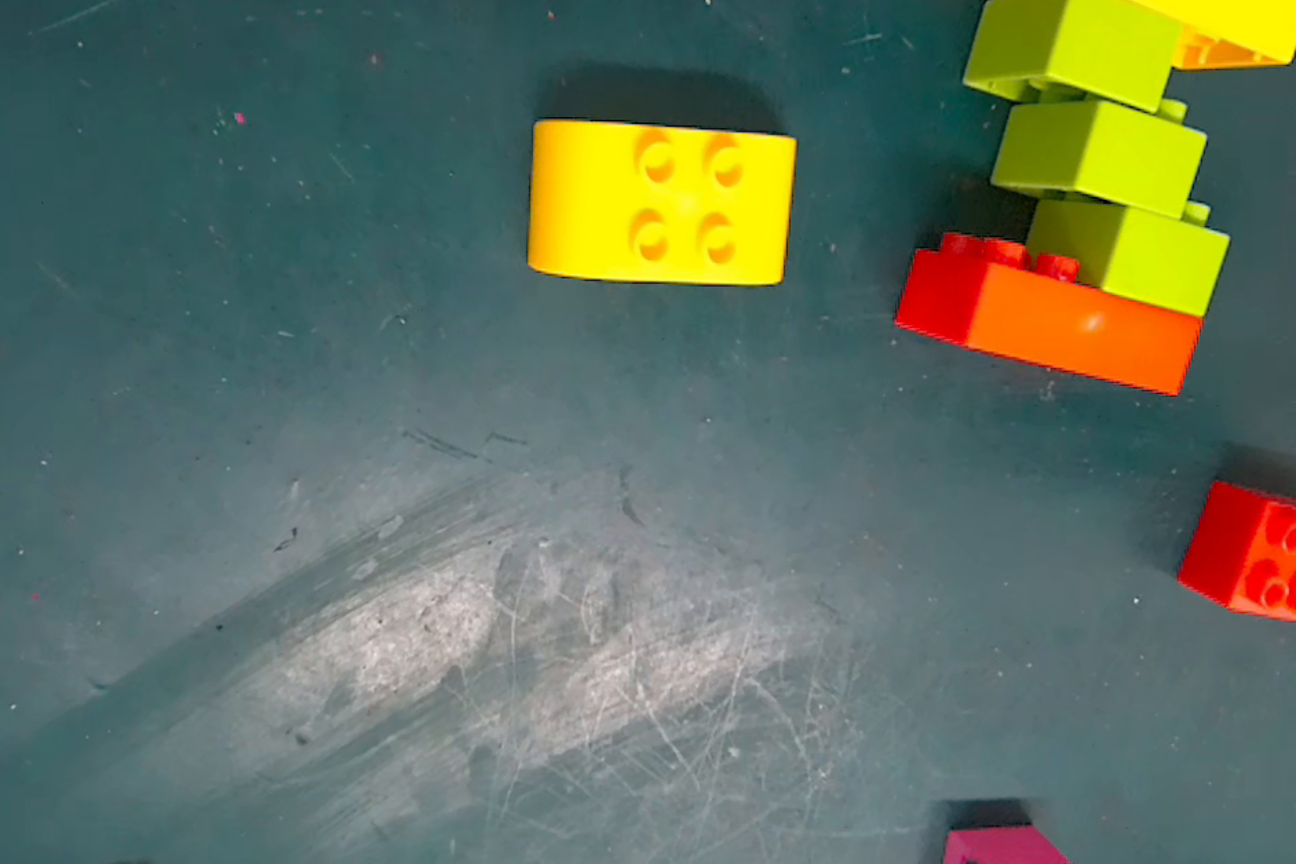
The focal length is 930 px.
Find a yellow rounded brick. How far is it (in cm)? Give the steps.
Pixel: (660, 207)
Opposite edges: (532, 196), (789, 212)
Span in the image = sqrt((789 - 532)**2 + (212 - 196)**2) = 257 px
Physical span ~ 5.9 cm
Depth = focal length * physical span / span in the image = 930 * 5.9 / 257 = 21.4 cm
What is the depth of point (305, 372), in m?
0.216
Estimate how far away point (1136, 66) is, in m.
0.211
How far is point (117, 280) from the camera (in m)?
0.203
